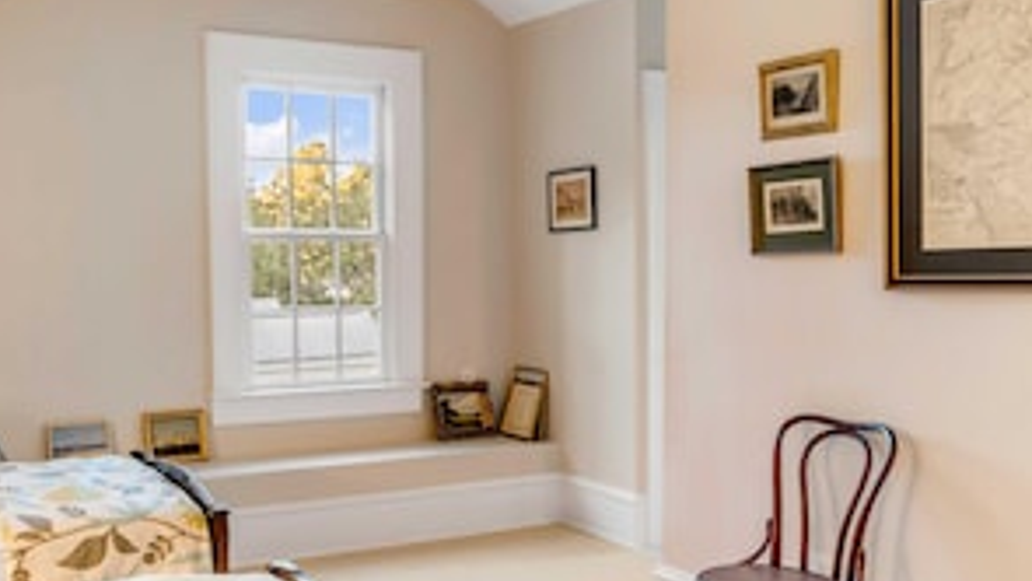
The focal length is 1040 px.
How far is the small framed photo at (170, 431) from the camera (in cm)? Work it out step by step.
Edges: (139, 434), (208, 434)
Actual span ≈ 31.4 cm
Span in the image = 208 - 139 = 69 px
Distance from the camera = focal length · actual span / span in the image = 1040 · 31.4 / 69 = 473.3 cm
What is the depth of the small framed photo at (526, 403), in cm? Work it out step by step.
Edges: (528, 366), (521, 441)
Actual span ≈ 38.4 cm
Span in the image = √((528 - 521)² + (441 - 366)²) = 75 px
Distance from the camera = focal length · actual span / span in the image = 1040 · 38.4 / 75 = 532.5 cm
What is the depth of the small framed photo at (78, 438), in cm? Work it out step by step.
Edges: (43, 440), (112, 436)
Actual span ≈ 30.2 cm
Span in the image = √((112 - 43)² + (440 - 436)²) = 69 px
Distance from the camera = focal length · actual span / span in the image = 1040 · 30.2 / 69 = 455.2 cm
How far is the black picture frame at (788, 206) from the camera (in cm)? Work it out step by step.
Edges: (794, 160), (794, 254)
Actual span ≈ 27.5 cm
Span in the image = 254 - 160 = 94 px
Distance from the camera = focal length · actual span / span in the image = 1040 · 27.5 / 94 = 304.3 cm
